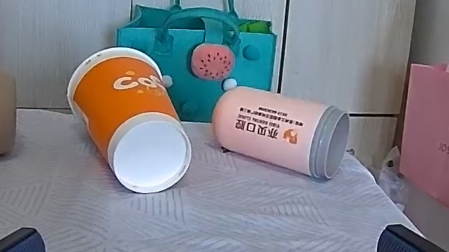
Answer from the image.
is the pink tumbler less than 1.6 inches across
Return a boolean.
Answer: false
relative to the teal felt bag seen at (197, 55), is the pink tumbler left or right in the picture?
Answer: right
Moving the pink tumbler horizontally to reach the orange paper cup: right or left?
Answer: left
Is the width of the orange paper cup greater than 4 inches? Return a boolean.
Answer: false
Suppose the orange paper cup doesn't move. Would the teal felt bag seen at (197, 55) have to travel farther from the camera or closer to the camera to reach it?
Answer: closer
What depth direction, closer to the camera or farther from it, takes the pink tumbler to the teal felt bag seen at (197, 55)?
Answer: farther
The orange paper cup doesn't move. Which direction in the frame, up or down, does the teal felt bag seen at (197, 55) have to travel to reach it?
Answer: down
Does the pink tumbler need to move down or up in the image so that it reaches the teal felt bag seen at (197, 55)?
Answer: up
